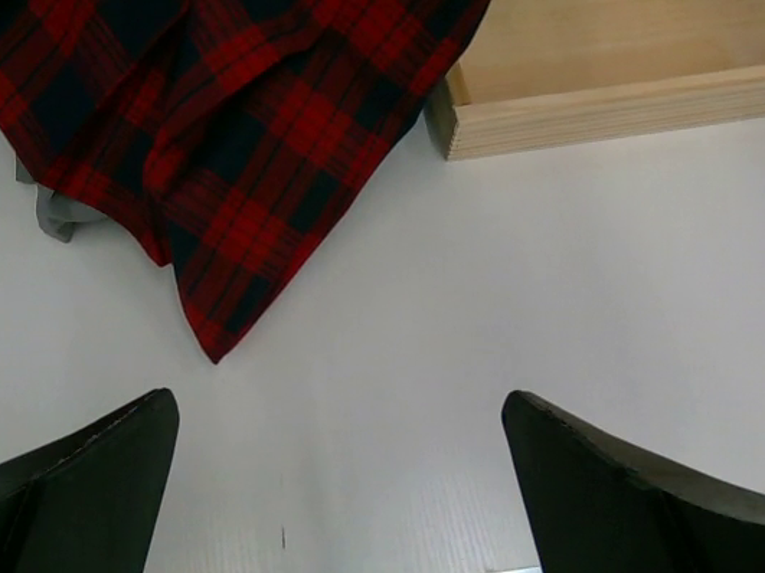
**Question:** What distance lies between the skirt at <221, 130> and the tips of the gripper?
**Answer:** Estimated at 25.5 cm.

